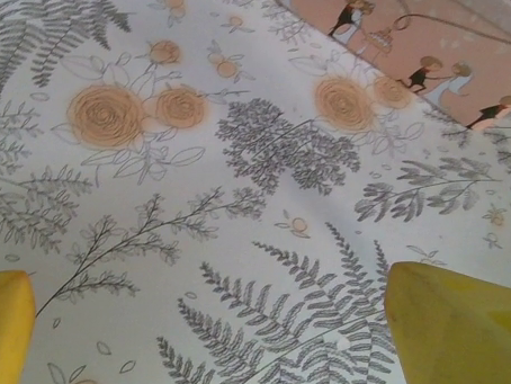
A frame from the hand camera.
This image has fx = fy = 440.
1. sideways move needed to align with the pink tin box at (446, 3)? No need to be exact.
right: 0.14 metres
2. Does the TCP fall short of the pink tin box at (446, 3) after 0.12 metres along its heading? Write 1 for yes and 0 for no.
1
